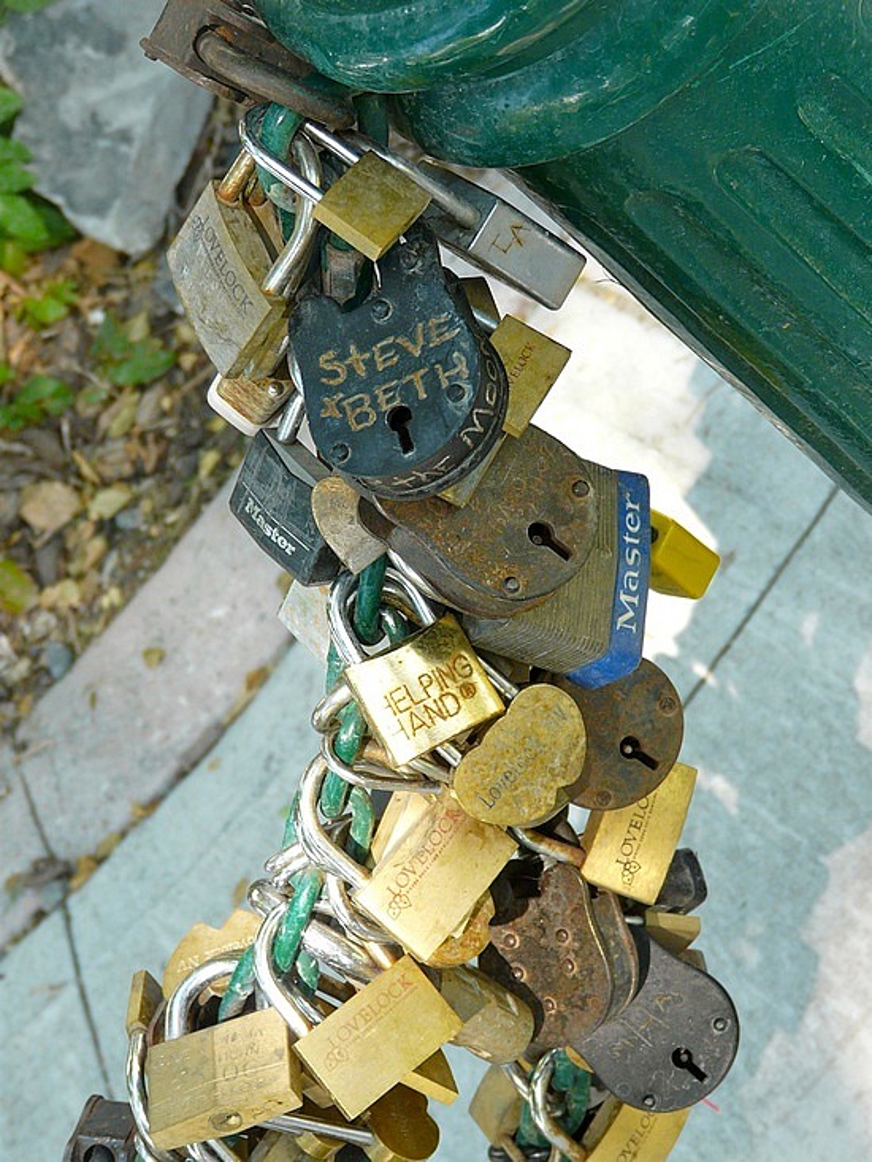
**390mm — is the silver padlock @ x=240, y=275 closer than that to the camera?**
No.

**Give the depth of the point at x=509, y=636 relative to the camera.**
57.2cm.

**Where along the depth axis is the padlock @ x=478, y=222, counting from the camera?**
53.0cm.

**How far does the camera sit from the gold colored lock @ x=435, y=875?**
58.5cm.

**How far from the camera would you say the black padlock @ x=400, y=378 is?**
51.2cm.

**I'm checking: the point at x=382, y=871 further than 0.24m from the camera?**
Yes.

